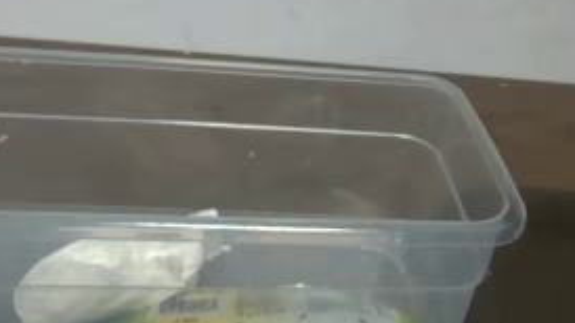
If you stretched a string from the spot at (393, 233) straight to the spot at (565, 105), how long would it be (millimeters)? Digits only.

399

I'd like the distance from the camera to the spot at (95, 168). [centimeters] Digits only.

37.0

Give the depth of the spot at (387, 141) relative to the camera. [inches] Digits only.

14.2

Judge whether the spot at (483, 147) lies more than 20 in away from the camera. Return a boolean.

False

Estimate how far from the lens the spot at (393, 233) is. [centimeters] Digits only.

24.2

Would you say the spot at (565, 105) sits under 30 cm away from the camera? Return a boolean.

False

